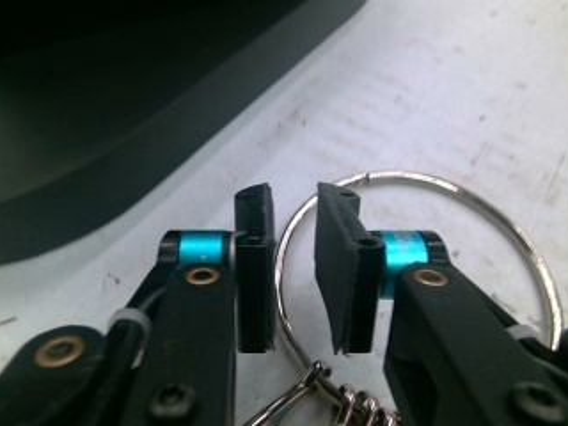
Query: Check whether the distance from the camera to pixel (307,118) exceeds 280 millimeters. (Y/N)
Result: N
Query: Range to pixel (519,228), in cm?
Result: 13.8 centimeters
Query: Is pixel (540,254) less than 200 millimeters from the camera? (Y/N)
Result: Y
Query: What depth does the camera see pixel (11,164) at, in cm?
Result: 13.3 centimeters
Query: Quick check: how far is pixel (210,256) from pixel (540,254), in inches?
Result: 4.5 inches
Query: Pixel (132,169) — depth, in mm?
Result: 118 millimeters
